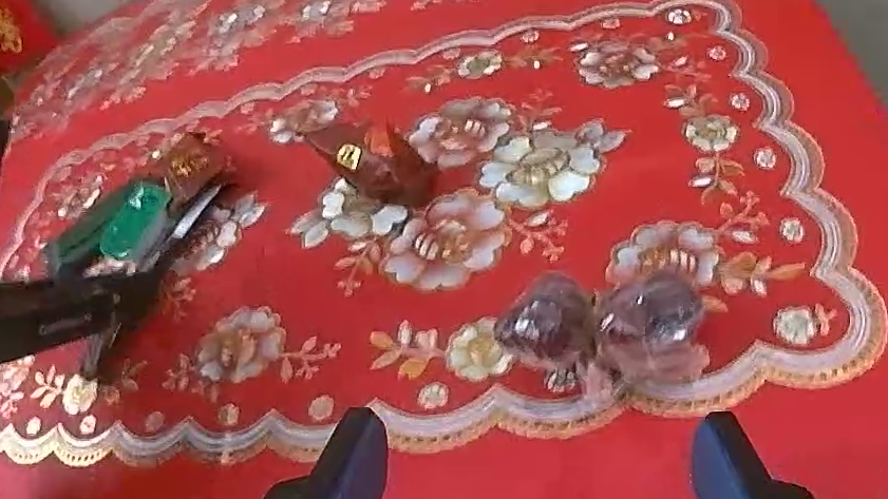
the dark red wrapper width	3.5 cm
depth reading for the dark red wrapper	29.9 cm
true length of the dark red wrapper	6.2 cm
